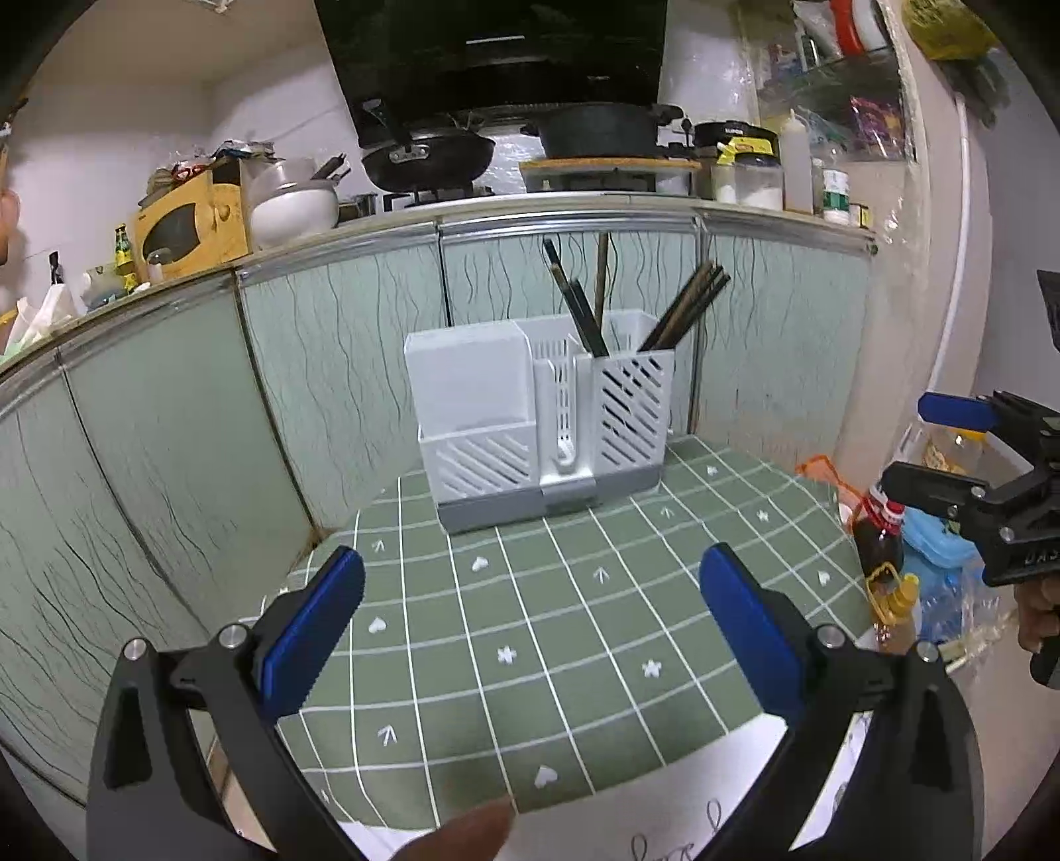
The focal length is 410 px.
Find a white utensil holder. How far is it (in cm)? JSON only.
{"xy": [583, 434], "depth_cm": 38.0}
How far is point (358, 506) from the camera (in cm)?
90.6
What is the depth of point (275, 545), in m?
0.77
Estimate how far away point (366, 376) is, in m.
0.74
